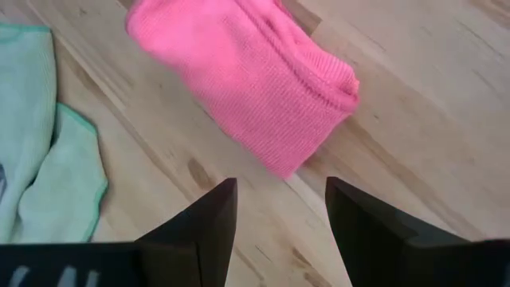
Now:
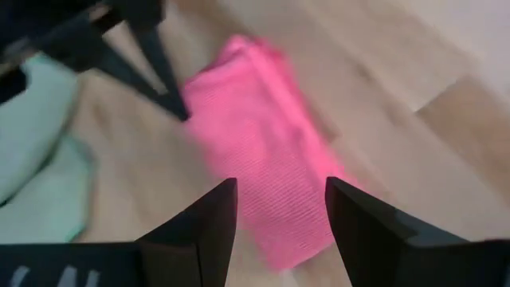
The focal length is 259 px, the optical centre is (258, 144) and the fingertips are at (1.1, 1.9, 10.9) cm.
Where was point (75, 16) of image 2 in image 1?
out of view
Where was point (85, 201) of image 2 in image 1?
[100, 162]
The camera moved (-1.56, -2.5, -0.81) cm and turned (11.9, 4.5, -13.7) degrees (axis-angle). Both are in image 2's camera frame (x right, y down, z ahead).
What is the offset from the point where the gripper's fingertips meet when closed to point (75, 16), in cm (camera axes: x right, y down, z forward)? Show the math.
In image 1: out of view, so can't triangulate
Estimated depth ≈ 12.7 cm
Right of the camera ≈ -9.1 cm
Down from the camera ≈ -6.4 cm
Offset = (right, down, depth) - fingertips = (-9.1, -6.4, 12.7) - (1.1, 1.9, 10.9) = (-10.2, -8.3, 1.8) cm
Between the fingers? no
